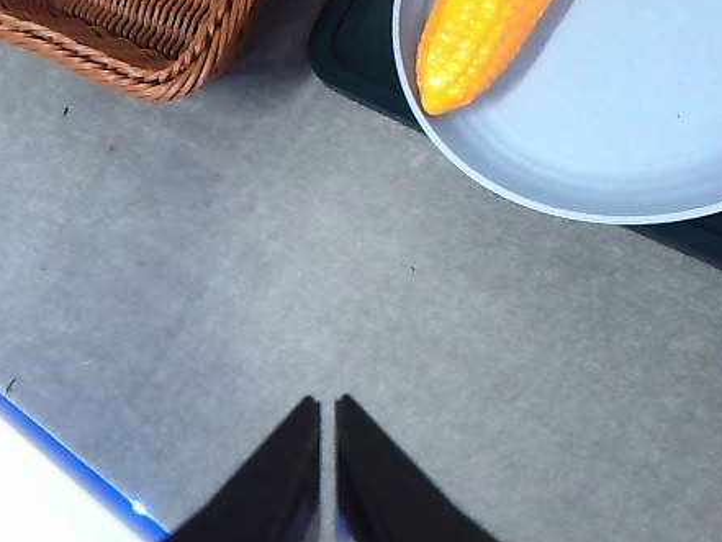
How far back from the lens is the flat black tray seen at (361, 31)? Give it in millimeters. The camera is 368 millimeters from the flat black tray seen at (361, 31).
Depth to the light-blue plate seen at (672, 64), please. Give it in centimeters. I'd estimate 31.6 centimeters.
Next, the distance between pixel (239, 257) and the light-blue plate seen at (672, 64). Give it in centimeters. That's roughly 21.4 centimeters.
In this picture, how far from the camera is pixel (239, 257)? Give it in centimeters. 36.7 centimeters or so.
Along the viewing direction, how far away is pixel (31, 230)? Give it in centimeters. Approximately 41.0 centimeters.
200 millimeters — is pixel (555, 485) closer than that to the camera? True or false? false
